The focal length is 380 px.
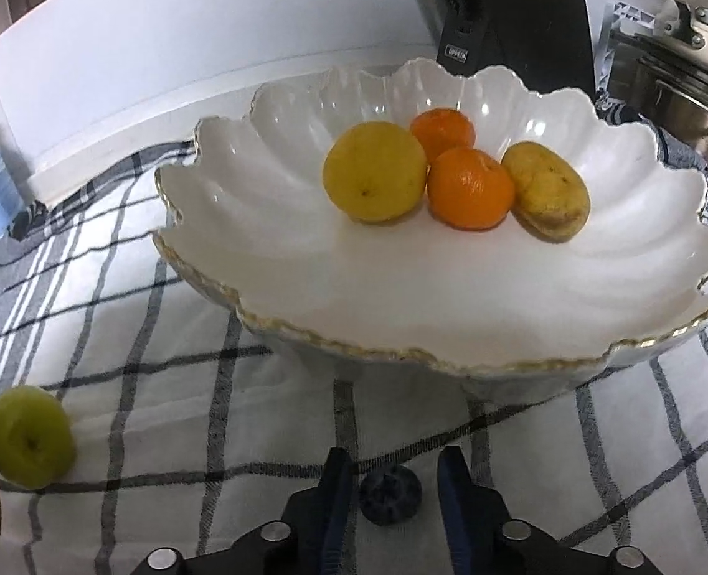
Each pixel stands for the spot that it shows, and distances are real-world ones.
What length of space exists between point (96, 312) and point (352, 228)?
6.62 inches

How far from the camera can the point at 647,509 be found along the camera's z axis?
0.10 metres

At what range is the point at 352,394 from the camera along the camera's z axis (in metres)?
0.15

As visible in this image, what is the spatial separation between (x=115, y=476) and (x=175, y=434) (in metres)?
0.04

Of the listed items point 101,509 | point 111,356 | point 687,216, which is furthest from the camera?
point 111,356

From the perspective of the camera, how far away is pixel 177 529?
0.376ft

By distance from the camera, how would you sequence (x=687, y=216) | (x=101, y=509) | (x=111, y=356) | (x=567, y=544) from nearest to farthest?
1. (x=567, y=544)
2. (x=101, y=509)
3. (x=687, y=216)
4. (x=111, y=356)

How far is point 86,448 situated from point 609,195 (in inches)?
12.77

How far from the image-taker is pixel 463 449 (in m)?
0.13

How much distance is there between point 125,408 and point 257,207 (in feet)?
0.42

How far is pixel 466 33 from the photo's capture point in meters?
0.29

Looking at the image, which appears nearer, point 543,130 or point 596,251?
point 596,251

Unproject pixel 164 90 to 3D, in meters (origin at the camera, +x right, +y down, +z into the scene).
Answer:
(-0.213, -0.229, 0.353)

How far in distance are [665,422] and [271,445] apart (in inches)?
6.84

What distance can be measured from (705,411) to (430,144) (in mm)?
231

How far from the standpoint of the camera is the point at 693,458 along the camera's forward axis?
10.7cm

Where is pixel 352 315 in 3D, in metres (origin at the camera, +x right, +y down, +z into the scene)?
(-0.001, 0.012, 0.170)

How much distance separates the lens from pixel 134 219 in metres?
0.28

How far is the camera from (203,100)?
36.4 centimetres

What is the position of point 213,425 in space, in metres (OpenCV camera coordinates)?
(-0.060, 0.055, 0.146)

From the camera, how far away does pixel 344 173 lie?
0.620 ft

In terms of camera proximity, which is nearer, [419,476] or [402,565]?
[402,565]

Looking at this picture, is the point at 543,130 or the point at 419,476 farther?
the point at 543,130
